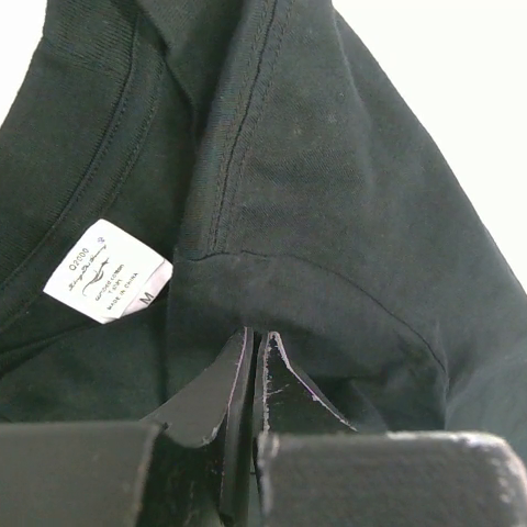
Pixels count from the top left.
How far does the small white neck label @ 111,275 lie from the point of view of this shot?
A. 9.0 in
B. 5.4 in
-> B
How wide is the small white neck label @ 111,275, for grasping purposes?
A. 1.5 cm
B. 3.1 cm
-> B
